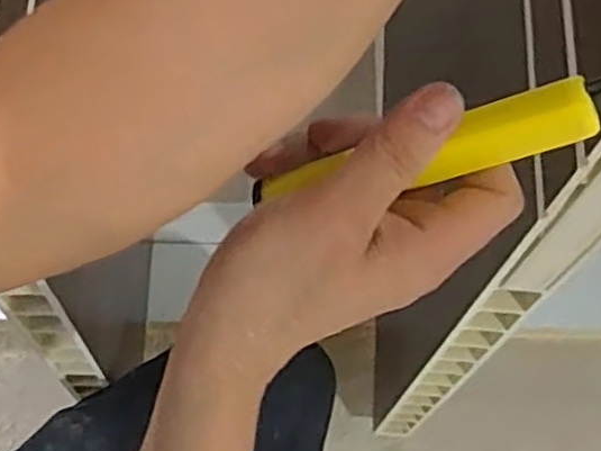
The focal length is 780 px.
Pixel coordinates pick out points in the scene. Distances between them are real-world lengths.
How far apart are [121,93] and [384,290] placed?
0.123m

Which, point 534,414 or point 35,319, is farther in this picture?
point 534,414

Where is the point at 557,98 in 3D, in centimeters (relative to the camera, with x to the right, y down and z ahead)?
(9.2, -4.5, 28.1)

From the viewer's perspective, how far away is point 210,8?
0.721ft

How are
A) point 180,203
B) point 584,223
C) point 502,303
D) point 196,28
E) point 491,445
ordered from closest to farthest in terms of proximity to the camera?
point 196,28
point 180,203
point 584,223
point 502,303
point 491,445

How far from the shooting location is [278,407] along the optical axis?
2.180ft

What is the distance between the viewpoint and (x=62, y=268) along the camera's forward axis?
28.7 cm

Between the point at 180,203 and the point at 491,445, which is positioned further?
the point at 491,445

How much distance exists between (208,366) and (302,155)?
0.316ft

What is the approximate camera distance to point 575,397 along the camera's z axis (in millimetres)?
933

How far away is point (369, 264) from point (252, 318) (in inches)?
1.86

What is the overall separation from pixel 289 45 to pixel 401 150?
0.254 ft

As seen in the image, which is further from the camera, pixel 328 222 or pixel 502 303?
pixel 502 303

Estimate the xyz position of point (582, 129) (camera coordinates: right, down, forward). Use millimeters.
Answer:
(104, -35, 291)

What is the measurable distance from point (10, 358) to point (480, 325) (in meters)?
0.616

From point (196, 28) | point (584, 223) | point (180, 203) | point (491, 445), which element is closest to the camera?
point (196, 28)

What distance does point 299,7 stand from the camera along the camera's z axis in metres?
0.220

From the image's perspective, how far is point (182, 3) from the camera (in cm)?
22.1

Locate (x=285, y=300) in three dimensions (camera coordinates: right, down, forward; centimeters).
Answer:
(-0.5, 2.7, 28.4)

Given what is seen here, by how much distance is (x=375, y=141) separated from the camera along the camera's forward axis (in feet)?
0.945

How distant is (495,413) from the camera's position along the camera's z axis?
0.919 metres

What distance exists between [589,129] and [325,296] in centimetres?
11.5

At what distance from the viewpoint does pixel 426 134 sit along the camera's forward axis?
29.0cm
